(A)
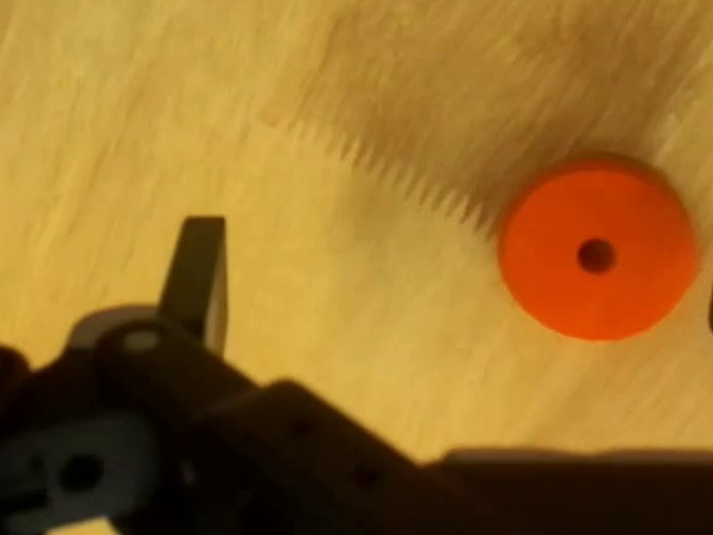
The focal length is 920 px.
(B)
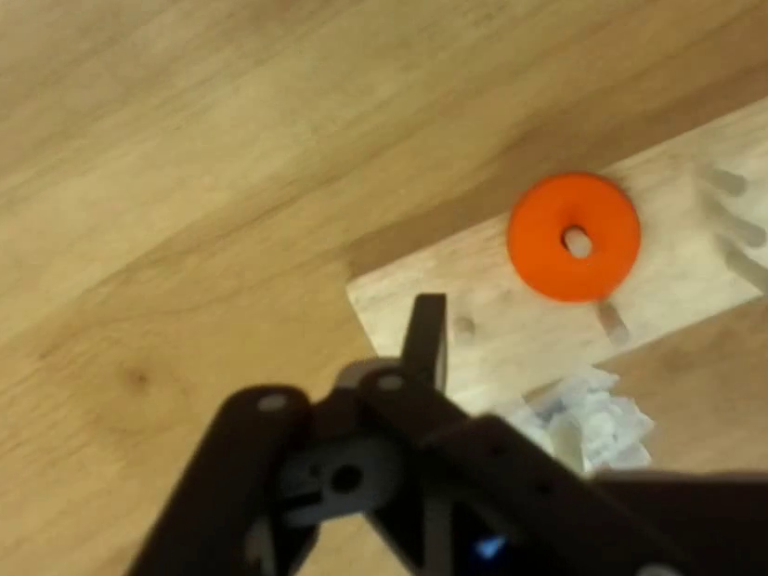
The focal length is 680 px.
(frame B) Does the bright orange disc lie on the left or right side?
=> right
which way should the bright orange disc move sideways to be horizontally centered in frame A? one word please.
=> left
